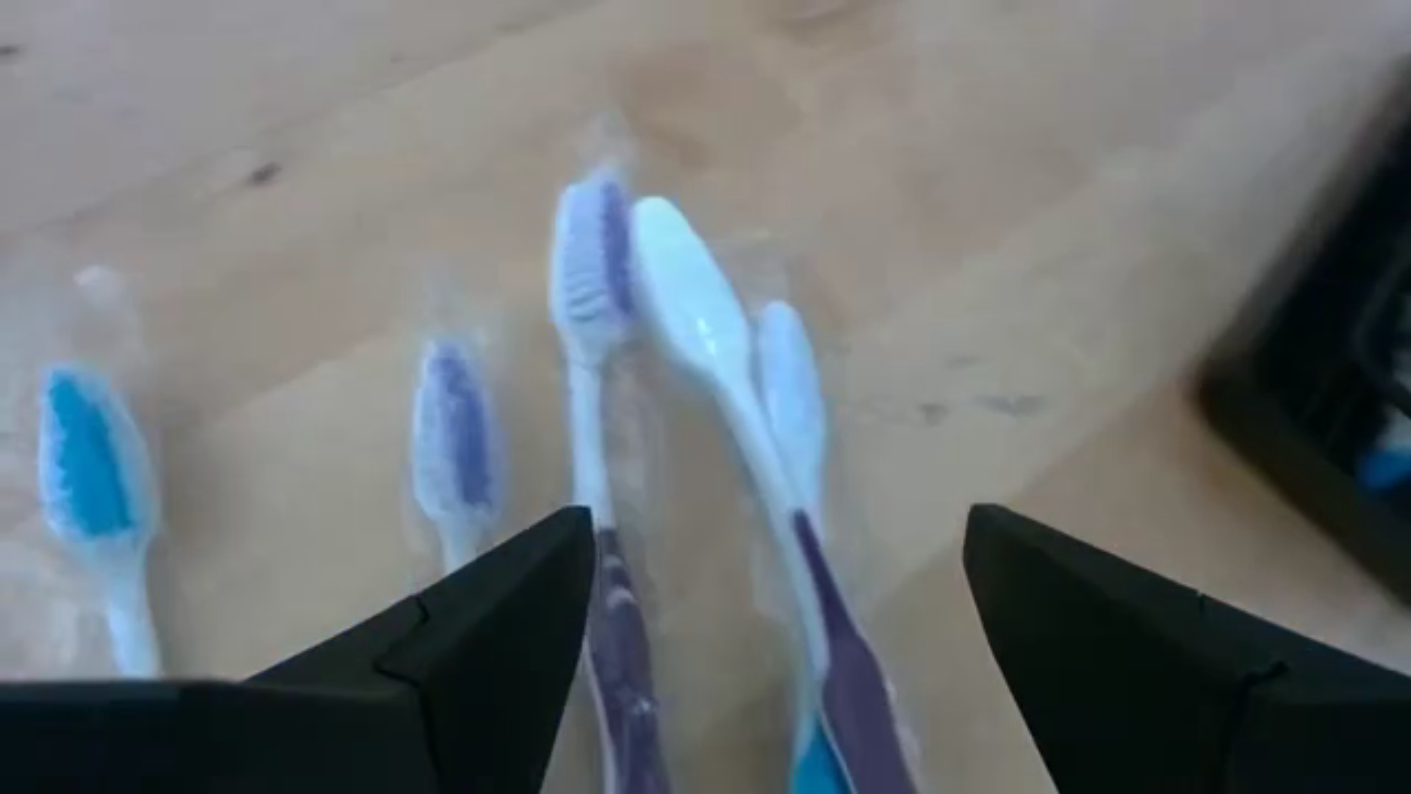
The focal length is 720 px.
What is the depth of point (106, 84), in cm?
13.4
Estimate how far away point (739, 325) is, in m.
0.139
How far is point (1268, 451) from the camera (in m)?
0.149
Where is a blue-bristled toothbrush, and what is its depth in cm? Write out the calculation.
Position in the image: (457, 451)
Edges: (411, 458), (501, 452)
Size in pixels = sqrt((501 - 411)^2 + (458 - 452)^2) = 90 px
True size ≈ 1.5 cm
Depth = focal length * true size / size in pixels = 720 * 1.5 / 90 = 12.0 cm
